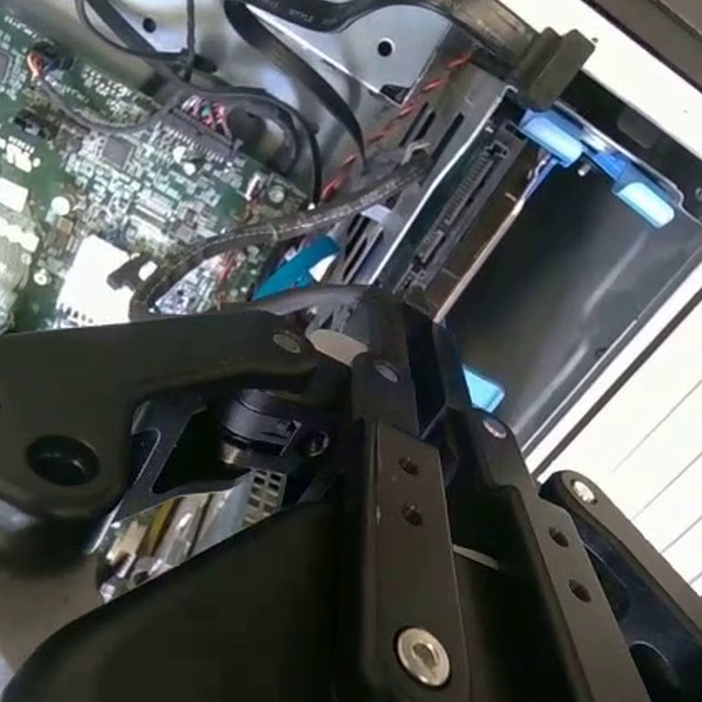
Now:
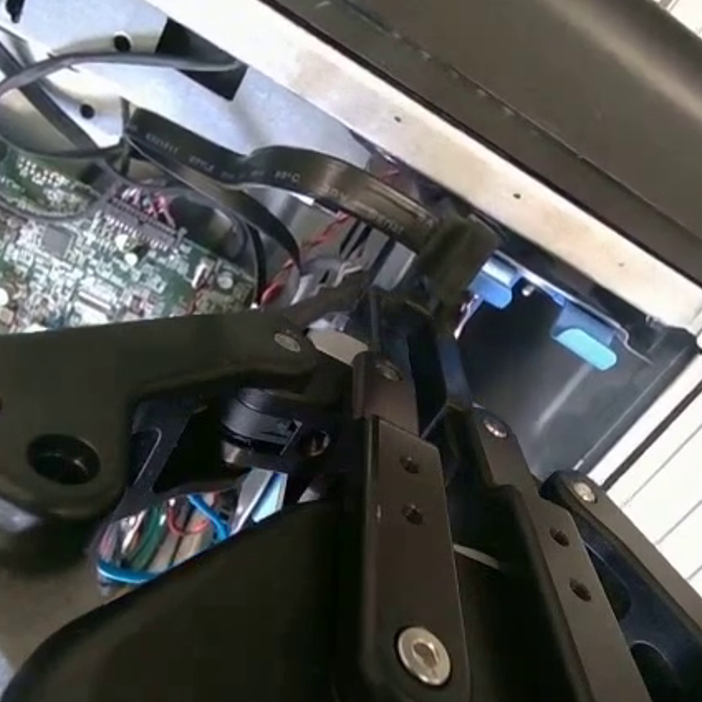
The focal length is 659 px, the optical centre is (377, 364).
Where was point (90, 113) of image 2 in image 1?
[152, 27]
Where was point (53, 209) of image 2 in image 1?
[115, 120]
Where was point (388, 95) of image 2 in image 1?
out of view
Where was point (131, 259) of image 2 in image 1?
[189, 169]
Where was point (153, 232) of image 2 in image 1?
[210, 143]
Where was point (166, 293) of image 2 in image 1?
[219, 207]
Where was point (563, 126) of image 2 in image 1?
out of view
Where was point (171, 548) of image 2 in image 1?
hidden
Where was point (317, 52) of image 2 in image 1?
out of view
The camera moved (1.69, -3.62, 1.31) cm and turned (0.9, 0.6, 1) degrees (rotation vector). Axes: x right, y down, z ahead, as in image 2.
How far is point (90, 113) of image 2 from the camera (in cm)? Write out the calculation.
In image 1: (152, 27)
Lens distortion: small
Corrected for the turn = (152, 27) rotated by (-0.9, -0.6, -1) degrees = (140, 43)
Parallax in y = 43 - 113 = -70 px
Pixels from centre = 43 - 364 = -321 px
Depth = (focal length * move down - pixels from centre * move ahead) / parallax = (659 * (-3.62) - (-321) * 1.31) / (-70) = (-2385.58 - (-420.51)) / (-70) = -1965.07 / (-70) = 28.1 cm
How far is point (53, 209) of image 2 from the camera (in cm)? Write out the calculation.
In image 1: (115, 120)
Lens distortion: small
Corrected for the turn = (115, 120) rotated by (-0.9, -0.6, -1) degrees = (104, 135)
Parallax in y = 135 - 209 = -74 px
Pixels from centre = 135 - 364 = -229 px
Depth = (focal length * move down - pixels from centre * move ahead) / parallax = (659 * (-3.62) - (-229) * 1.31) / (-74) = (-2385.58 - (-299.99)) / (-74) = -2085.59 / (-74) = 28.2 cm
